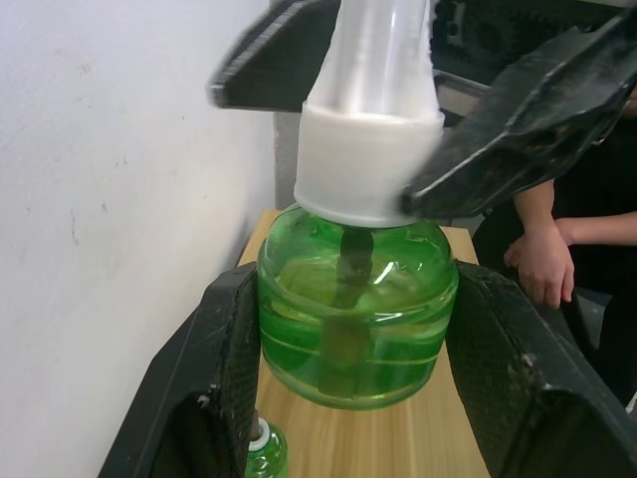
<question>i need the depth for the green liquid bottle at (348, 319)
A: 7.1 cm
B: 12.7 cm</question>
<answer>A</answer>
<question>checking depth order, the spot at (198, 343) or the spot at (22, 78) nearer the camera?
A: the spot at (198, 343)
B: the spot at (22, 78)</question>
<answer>A</answer>
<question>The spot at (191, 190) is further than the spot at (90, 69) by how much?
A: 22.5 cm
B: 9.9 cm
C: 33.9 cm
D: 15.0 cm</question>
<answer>D</answer>
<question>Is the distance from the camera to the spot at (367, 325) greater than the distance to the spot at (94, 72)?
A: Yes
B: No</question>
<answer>B</answer>
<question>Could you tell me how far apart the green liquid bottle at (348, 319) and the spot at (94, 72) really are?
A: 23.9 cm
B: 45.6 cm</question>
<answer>A</answer>
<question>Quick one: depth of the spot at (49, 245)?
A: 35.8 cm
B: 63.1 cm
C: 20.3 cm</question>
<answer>C</answer>
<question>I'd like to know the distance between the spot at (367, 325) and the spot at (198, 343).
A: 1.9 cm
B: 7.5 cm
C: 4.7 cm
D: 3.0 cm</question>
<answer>D</answer>
